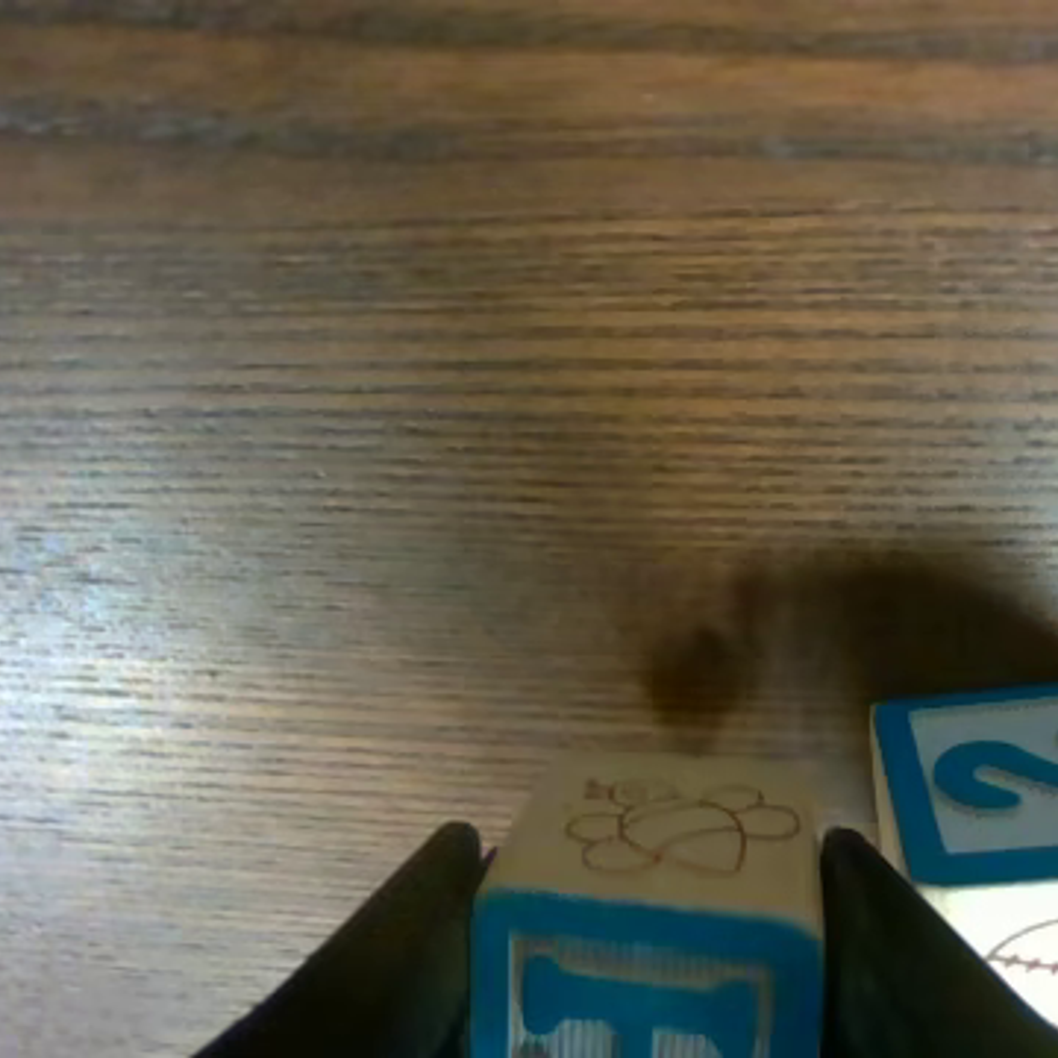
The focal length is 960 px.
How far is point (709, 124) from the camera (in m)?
0.089
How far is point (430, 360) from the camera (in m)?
0.101
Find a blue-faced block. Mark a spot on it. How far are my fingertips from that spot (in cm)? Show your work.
Where the fingertips would meet: at (641, 875), depth ≈ 9.5 cm
Blue-faced block: at (648, 900), depth ≈ 7.7 cm
Ahead = object depth - fingertip depth = 7.7 - 9.5 = -1.8 cm
Right of the fingertips ≈ 0.1 cm
Down from the fingertips ≈ -0.5 cm
Distance = √(ahead² + right² + down²) = √((-1.8)² + 0.1² + (-0.5)²) = 1.9 cm
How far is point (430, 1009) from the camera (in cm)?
7.4
